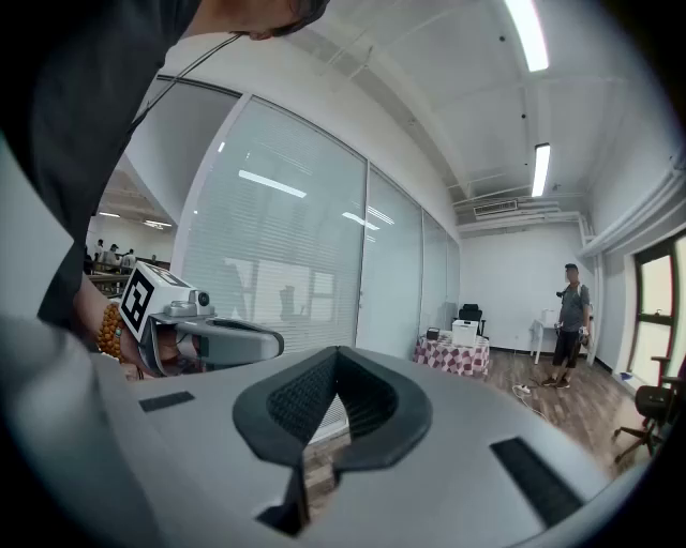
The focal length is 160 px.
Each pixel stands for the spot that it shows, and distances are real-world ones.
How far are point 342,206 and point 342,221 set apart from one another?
0.393 ft

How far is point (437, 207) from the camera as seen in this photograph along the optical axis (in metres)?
2.49

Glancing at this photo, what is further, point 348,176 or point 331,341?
point 348,176

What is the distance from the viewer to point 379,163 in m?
1.49

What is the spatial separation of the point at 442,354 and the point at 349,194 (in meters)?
1.74

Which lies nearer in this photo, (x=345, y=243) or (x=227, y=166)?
(x=227, y=166)

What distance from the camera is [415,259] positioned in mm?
1802

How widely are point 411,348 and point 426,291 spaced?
0.75 metres

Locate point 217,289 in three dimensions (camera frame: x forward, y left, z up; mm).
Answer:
(681, 608, -104)

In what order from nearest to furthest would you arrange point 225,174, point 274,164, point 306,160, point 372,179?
1. point 225,174
2. point 274,164
3. point 306,160
4. point 372,179

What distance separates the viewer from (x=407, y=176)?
1856 mm

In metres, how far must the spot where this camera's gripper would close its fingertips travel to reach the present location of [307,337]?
0.96

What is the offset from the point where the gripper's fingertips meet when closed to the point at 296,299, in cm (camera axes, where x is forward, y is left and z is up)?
(82.9, 25.5, -13.0)

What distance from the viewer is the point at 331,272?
3.588ft

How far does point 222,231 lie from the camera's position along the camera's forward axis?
699 mm

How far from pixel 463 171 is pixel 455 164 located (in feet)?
0.93

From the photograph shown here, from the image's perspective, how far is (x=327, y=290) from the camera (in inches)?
42.10

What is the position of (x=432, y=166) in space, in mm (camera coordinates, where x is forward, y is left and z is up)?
(2552, -1776, 1972)

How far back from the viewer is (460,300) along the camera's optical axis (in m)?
3.28

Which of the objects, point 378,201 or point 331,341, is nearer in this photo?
point 331,341

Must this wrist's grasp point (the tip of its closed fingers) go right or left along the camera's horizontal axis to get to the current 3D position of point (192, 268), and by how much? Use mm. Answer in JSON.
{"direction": "left", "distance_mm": 699}

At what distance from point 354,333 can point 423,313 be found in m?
1.24

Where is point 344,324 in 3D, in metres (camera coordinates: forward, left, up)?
(1.145, -0.032, -0.414)

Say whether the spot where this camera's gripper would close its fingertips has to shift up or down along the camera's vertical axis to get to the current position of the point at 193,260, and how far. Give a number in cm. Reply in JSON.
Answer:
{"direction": "up", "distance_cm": 9.1}

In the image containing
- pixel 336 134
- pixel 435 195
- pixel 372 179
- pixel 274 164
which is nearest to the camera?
pixel 274 164

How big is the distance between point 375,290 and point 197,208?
1.33 meters

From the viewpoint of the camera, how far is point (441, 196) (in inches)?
105.38
